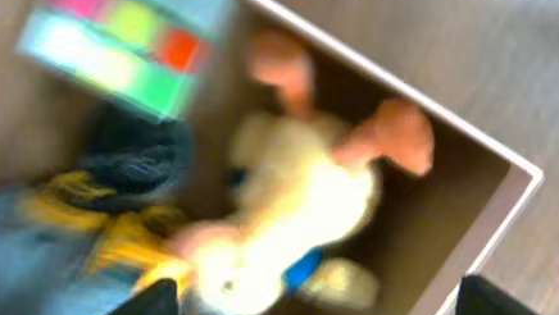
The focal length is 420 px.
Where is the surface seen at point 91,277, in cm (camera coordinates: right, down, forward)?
(-7.8, 5.0, 18.4)

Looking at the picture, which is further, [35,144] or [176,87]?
[35,144]

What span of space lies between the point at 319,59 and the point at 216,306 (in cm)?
13.3

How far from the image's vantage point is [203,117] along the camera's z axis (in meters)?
0.223

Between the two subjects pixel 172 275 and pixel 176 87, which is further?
pixel 172 275

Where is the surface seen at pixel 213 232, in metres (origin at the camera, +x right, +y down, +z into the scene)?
(-0.029, 0.034, 0.195)

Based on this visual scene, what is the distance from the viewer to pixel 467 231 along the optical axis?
0.498 feet

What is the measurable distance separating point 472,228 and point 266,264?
0.093 metres

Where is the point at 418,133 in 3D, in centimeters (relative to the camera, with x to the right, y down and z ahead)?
(5.3, -0.9, 15.5)

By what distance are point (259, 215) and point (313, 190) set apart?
0.029 meters

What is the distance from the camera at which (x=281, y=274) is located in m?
0.200

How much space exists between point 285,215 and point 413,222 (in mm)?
62

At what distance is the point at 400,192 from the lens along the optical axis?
215mm

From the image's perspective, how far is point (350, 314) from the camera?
21.0 centimetres

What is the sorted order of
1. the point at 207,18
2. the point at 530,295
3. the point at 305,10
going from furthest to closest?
1. the point at 530,295
2. the point at 305,10
3. the point at 207,18

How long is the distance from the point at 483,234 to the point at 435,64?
11.2 cm

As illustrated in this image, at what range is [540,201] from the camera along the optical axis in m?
0.251

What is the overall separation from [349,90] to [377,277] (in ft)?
0.320

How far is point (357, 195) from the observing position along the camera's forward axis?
0.585 feet

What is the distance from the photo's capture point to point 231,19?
0.209 meters

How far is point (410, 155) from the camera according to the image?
0.158 meters

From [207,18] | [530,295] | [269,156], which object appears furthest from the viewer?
[530,295]
